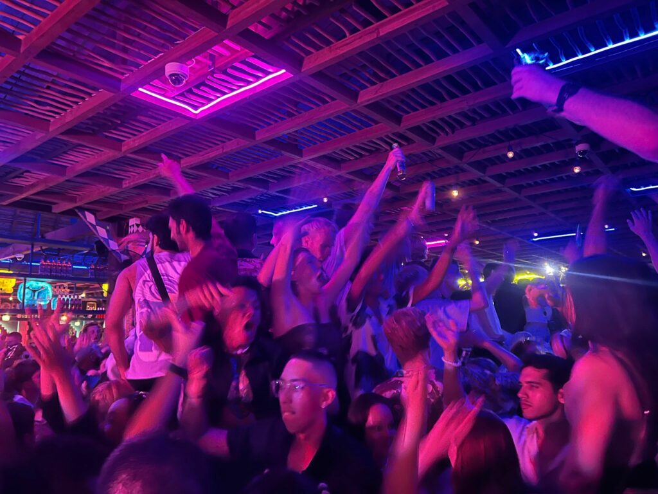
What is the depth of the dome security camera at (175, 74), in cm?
390.2
